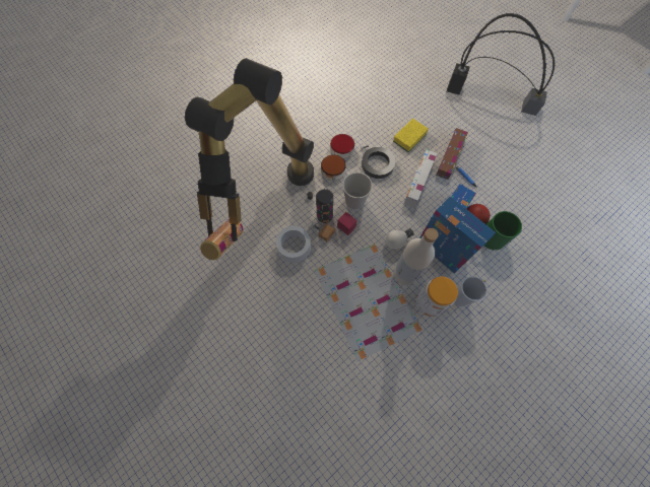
- So how far away from us is the spot at pixel (557, 359) in this picture? Tell me briefly.
- Somewhere near 105.5 cm.
- From the camera's viewpoint, is the box at (419, 179) closer in than the bottle at (415, 258)? Yes or no?
- No.
- The spot at pixel (204, 101) closer than the block at (346, 223)? Yes or no?
- Yes.
